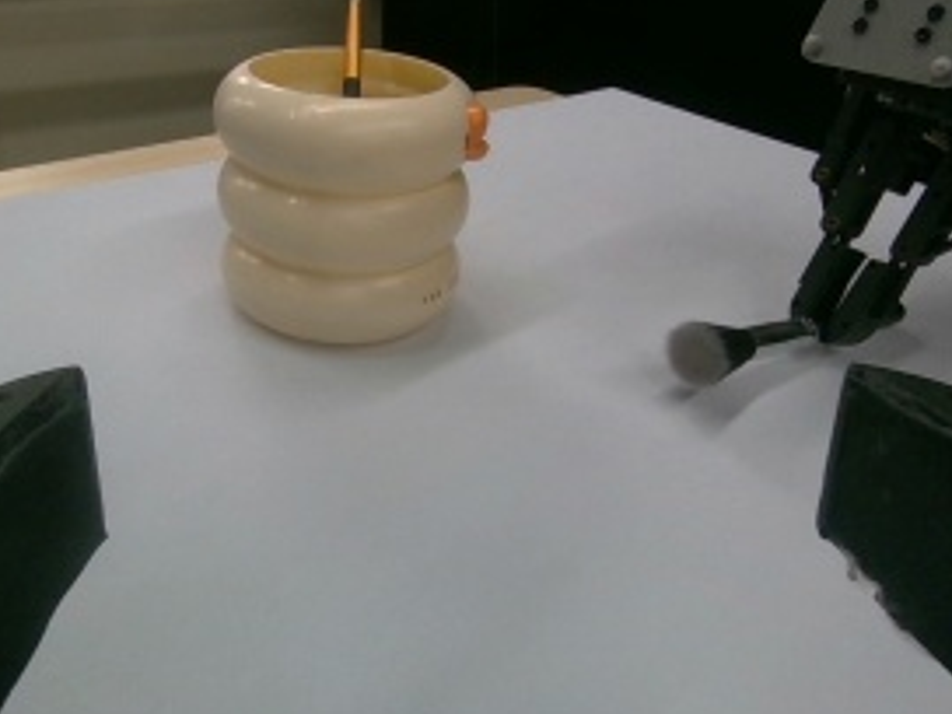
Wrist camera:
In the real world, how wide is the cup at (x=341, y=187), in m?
roughly 0.096 metres

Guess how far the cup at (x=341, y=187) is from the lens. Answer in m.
It's about 0.268 metres away.

